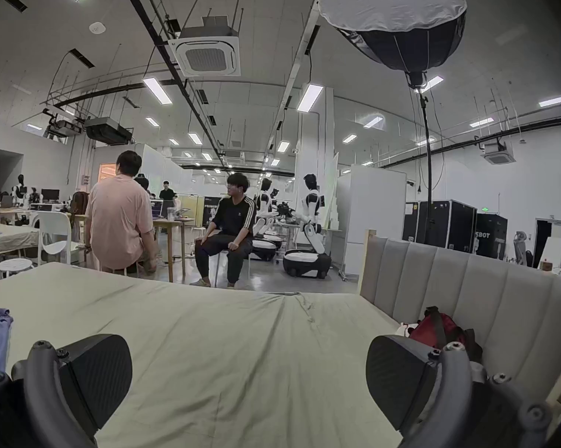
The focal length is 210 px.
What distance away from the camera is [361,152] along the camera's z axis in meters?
7.927

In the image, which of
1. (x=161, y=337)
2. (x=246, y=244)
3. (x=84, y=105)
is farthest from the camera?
(x=84, y=105)

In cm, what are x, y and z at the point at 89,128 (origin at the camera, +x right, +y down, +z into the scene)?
(-564.3, -308.5, 416.0)

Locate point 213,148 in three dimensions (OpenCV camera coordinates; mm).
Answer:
(-2607, -3066, 7805)

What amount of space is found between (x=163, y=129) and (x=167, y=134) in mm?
295

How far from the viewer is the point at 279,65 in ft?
15.459

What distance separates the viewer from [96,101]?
4.520 meters

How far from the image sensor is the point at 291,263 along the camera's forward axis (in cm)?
299.6

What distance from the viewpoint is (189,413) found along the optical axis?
277mm

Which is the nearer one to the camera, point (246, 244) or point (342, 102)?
point (246, 244)

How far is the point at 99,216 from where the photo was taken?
1.149 meters

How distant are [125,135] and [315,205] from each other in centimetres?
666.0

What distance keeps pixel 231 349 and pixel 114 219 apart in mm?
1316

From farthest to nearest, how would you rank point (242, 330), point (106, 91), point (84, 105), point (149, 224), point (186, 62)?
1. point (84, 105)
2. point (106, 91)
3. point (186, 62)
4. point (149, 224)
5. point (242, 330)

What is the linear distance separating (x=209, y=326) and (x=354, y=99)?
757.7 cm

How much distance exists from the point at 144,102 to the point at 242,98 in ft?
11.844

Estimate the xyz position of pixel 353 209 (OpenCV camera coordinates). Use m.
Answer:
(1.123, -0.232, 3.119)

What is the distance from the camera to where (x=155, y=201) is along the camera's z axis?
76.06 inches

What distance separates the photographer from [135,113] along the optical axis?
5.967 m

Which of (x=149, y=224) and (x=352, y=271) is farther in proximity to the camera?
(x=352, y=271)

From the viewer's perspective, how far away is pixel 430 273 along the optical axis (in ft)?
2.173

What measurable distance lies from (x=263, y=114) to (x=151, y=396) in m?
8.073

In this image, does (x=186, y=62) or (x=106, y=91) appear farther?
(x=106, y=91)
